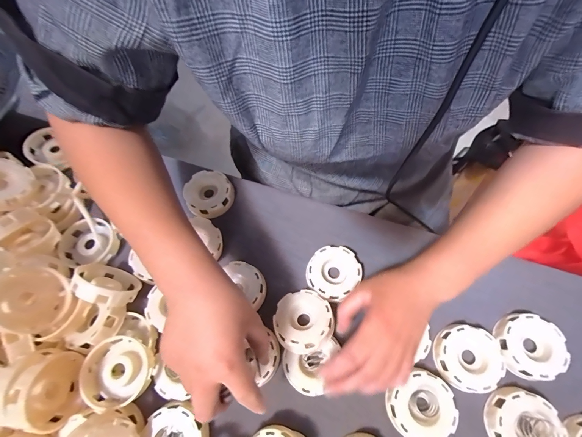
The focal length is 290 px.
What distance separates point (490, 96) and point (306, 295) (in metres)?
0.254

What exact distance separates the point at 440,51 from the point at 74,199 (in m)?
0.458

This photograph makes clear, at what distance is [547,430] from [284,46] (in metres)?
0.411

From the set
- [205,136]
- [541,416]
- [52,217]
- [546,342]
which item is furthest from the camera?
[205,136]

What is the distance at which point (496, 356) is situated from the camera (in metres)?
0.295

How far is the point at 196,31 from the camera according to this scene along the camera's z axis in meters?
0.189

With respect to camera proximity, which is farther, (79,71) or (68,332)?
(68,332)

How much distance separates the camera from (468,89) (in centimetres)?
21.7

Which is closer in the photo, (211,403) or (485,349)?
(211,403)

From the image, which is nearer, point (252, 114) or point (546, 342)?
point (252, 114)

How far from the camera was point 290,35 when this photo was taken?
7.37 inches

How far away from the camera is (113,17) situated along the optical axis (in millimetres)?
189

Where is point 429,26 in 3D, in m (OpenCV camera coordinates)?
(0.088, -0.122, 0.182)

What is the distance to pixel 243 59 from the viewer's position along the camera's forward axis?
0.700 ft

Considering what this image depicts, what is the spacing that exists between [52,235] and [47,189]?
84 mm

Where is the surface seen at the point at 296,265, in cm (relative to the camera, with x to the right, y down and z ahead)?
(0.8, 6.1, 36.9)

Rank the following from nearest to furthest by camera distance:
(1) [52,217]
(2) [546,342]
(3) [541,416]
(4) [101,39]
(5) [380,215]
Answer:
(4) [101,39]
(3) [541,416]
(2) [546,342]
(1) [52,217]
(5) [380,215]

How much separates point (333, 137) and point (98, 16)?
0.601 feet

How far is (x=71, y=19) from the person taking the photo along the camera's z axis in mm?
187

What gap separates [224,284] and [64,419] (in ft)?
0.730

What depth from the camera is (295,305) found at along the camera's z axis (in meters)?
0.326

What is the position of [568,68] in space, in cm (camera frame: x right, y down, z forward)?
(19.7, -10.6, 19.9)

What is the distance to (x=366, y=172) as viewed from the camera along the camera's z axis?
0.402 metres
